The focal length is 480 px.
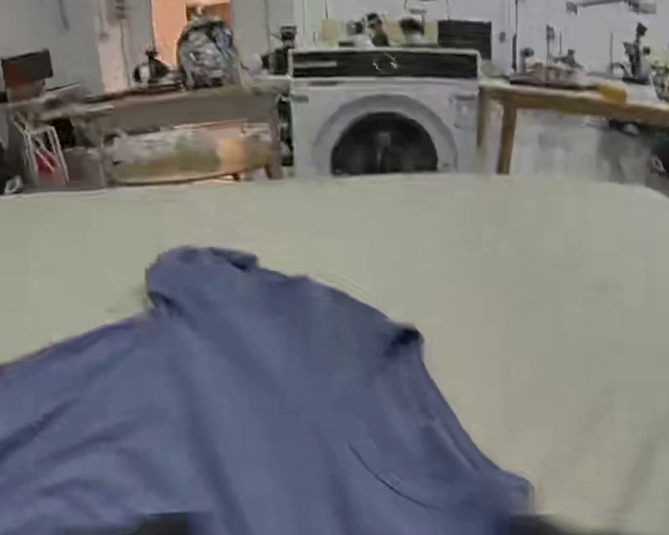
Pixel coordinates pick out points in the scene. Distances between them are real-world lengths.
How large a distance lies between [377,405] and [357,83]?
1220 millimetres

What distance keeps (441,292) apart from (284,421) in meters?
0.263

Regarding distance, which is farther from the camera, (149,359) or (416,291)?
(416,291)

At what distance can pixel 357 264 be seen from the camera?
2.033 ft

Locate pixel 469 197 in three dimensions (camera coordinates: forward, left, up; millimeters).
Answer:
(881, -255, 135)

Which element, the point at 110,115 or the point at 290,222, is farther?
the point at 110,115

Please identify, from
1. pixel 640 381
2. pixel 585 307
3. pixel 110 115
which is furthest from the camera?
pixel 110 115

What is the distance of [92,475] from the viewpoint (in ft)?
1.032

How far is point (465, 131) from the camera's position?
143.4cm

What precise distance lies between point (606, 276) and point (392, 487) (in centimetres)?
44.4

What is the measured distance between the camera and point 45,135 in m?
3.935

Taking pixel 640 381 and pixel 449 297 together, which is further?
pixel 449 297

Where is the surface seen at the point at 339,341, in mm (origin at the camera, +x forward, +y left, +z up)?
(436, -4, -68)

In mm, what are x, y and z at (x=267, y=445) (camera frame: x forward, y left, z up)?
(345, 52, -135)

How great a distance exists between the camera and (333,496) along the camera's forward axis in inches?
11.86

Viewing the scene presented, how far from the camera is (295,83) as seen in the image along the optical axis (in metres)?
1.416

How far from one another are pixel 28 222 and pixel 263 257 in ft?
1.973

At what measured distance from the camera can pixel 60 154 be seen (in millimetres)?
4085

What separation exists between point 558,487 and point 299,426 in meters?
0.202

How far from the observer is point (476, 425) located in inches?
13.90

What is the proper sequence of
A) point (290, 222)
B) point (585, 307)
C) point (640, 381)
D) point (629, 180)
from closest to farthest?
1. point (640, 381)
2. point (585, 307)
3. point (290, 222)
4. point (629, 180)

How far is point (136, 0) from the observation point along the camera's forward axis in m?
5.600

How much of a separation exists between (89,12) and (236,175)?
16.937 ft
